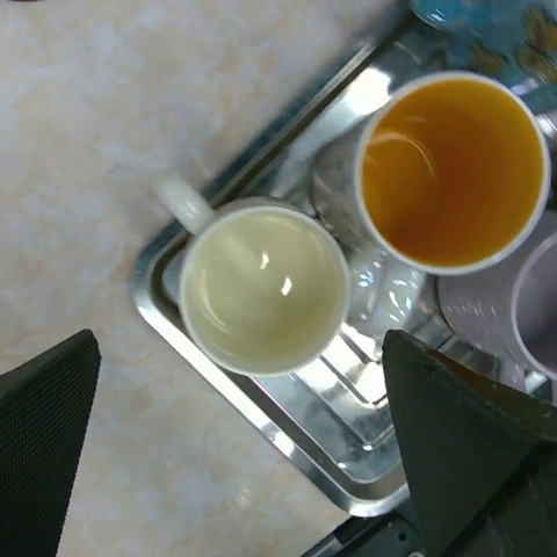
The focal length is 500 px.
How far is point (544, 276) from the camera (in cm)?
33.6
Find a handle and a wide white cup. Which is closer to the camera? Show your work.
Handle: at (189, 208), depth ~ 26.3 cm
Wide white cup: at (263, 272), depth ~ 33.6 cm
Compare the depths: 26.3 < 33.6
Answer: handle
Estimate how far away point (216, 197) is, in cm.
33.1
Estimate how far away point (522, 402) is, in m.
0.093
